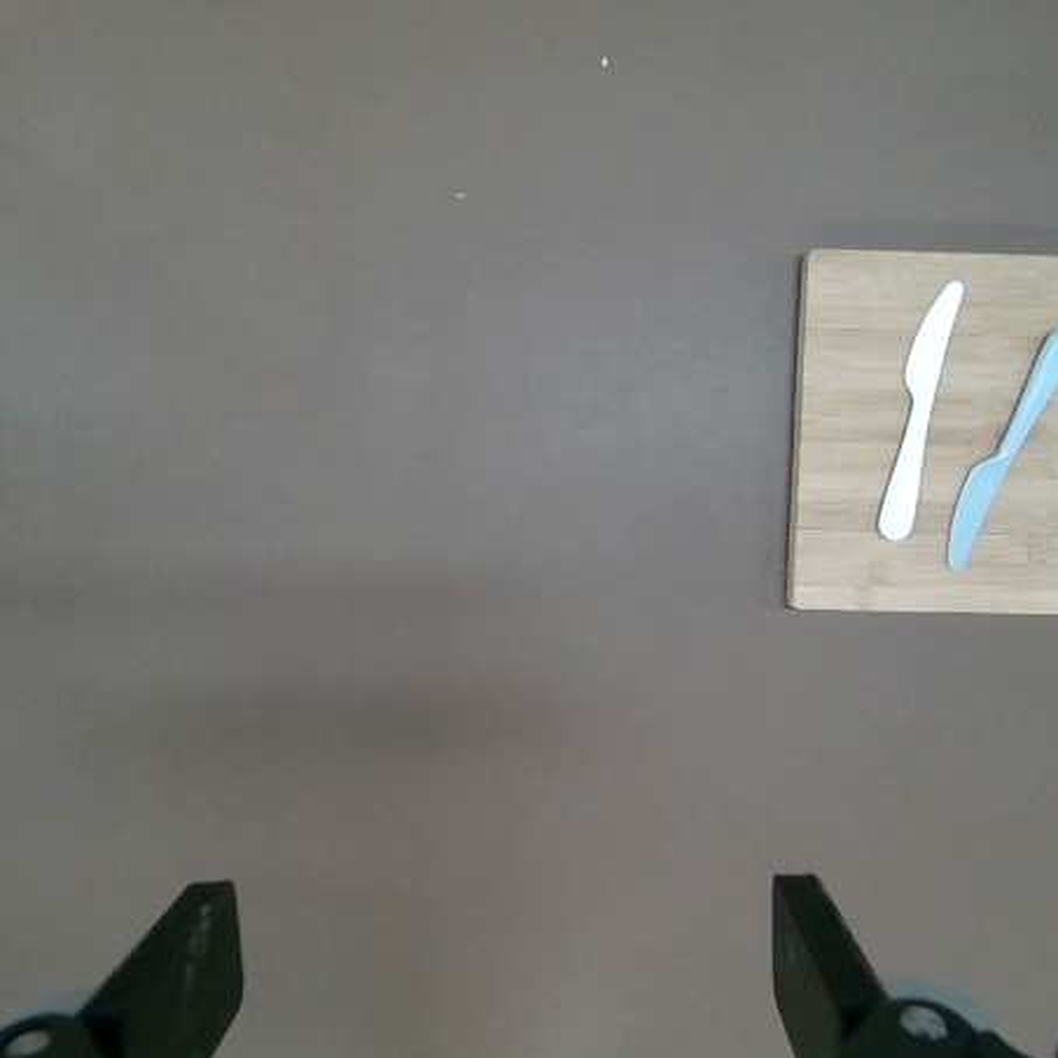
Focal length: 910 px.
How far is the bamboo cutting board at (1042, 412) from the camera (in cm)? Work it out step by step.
Real size ≈ 23.7 cm
Edge pixels: (1035, 613), (1048, 258)
Size in the image = √((1048 − 1035)² + (613 − 258)²) = 355 px
Depth = focal length × real size ÷ size in the image = 910 × 23.7 ÷ 355 = 60.8 cm
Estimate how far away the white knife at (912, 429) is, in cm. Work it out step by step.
Real size ≈ 16.6 cm
Edge pixels: (889, 537), (943, 290)
Size in the image = √((943 − 889)² + (537 − 290)²) = 253 px
Depth = focal length × real size ÷ size in the image = 910 × 16.6 ÷ 253 = 59.7 cm
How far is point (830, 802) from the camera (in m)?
0.640
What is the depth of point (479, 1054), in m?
0.654
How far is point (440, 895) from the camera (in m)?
0.641
